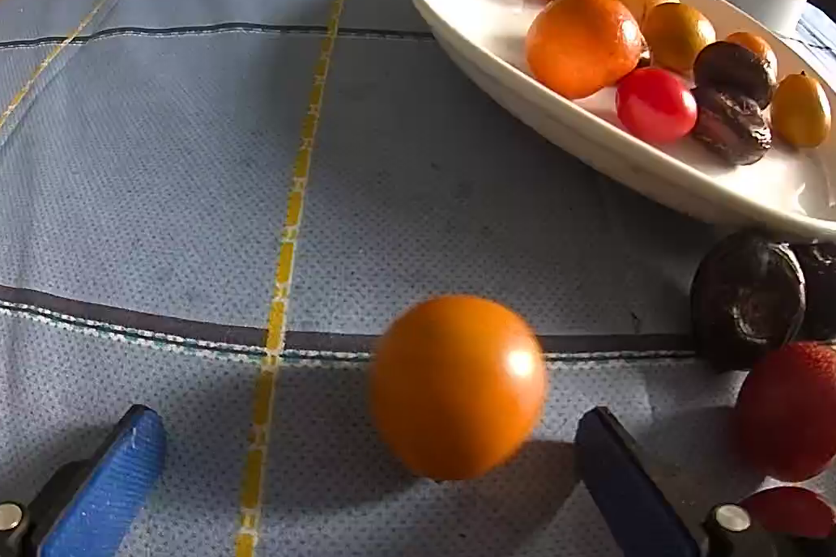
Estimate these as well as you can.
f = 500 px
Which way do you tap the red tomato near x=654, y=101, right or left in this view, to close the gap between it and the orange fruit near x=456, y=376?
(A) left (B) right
(A) left
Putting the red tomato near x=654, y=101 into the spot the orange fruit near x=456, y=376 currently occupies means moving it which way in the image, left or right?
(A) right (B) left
(B) left
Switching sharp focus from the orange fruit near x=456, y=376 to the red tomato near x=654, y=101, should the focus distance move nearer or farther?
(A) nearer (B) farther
(B) farther
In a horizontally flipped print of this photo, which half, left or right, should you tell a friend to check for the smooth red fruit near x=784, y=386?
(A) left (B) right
(A) left
